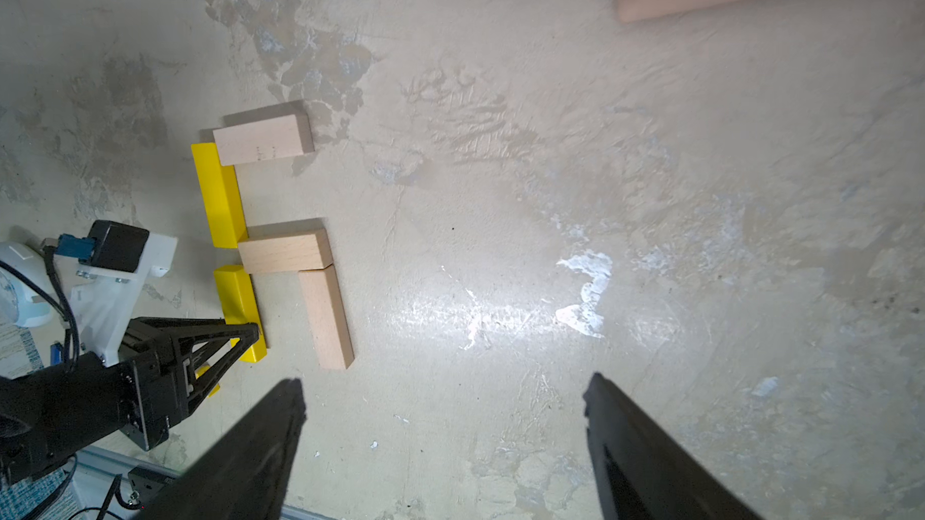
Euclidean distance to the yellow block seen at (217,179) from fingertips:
296 millimeters
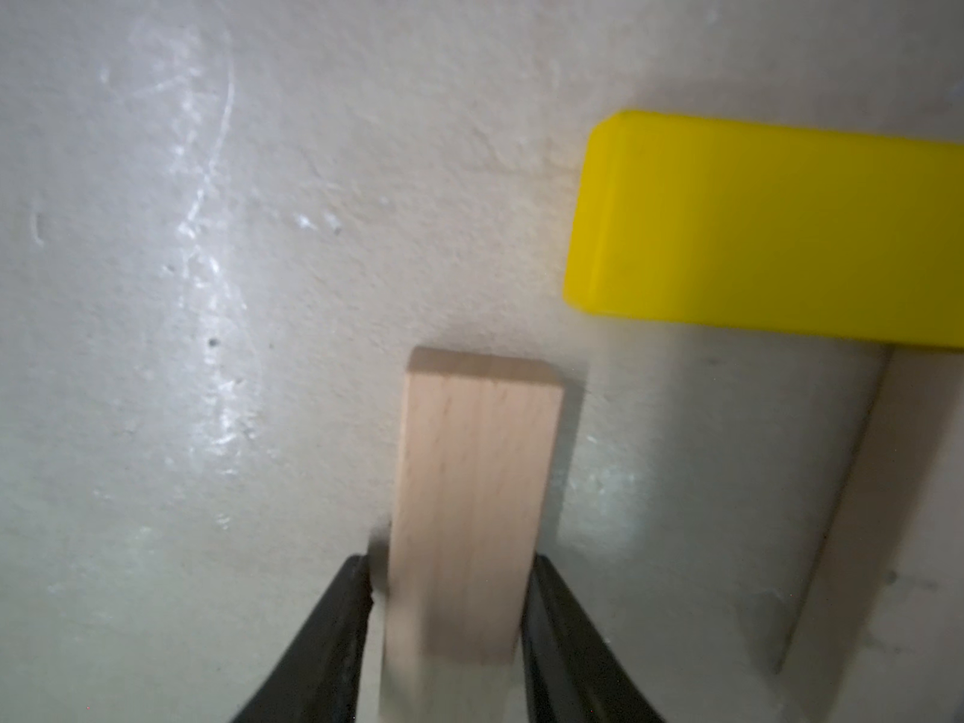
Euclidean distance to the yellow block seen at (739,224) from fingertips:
90 millimeters
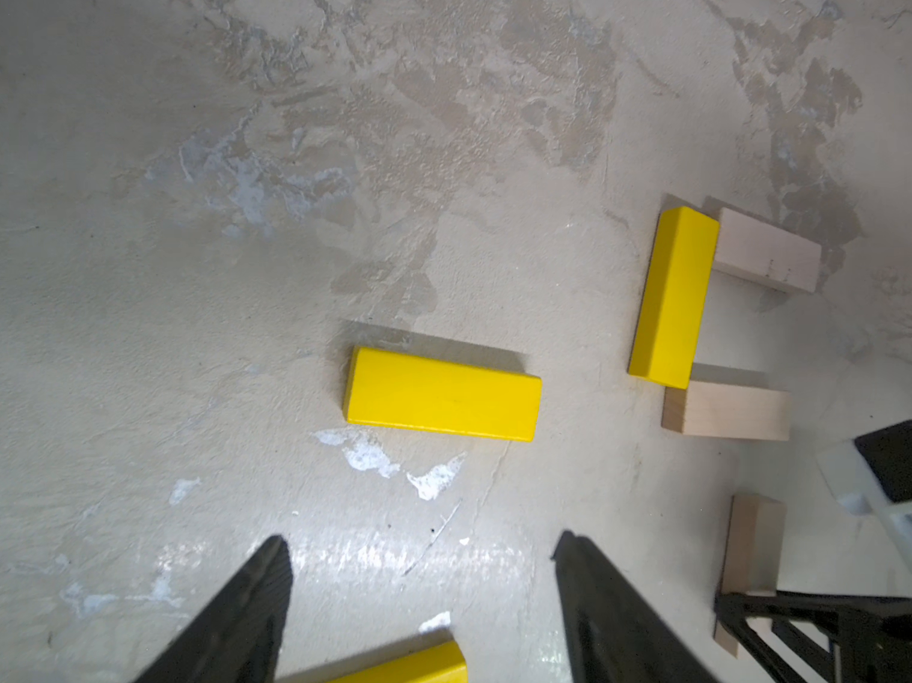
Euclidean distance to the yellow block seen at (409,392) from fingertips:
85 millimeters
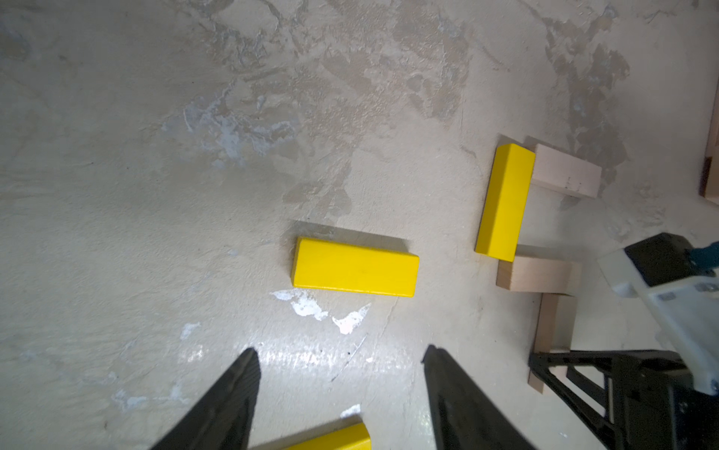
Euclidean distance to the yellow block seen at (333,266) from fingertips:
78 millimeters
